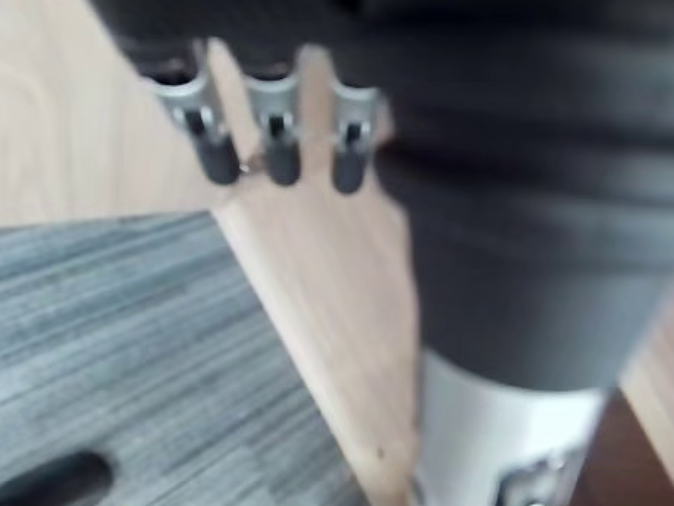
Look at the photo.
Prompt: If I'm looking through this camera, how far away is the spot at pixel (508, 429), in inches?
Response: 2.7 in

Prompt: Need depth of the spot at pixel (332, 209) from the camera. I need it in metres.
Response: 0.666 m

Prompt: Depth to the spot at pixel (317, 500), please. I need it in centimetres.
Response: 58.8 cm

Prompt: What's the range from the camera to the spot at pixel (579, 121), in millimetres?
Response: 42 mm

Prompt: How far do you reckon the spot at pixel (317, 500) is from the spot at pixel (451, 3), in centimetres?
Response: 65.3 cm

